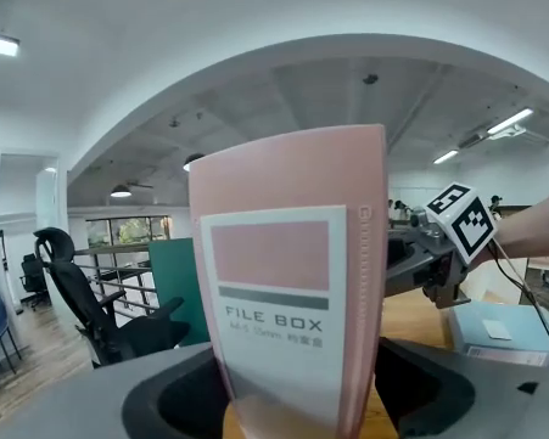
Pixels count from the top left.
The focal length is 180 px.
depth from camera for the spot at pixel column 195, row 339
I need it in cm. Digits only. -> 108.4
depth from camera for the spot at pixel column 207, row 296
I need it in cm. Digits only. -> 9.1
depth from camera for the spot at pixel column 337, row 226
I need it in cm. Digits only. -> 6.4
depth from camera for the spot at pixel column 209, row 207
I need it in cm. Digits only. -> 8.8
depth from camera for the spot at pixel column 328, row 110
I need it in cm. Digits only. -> 369.4
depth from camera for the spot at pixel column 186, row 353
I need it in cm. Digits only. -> 8.6
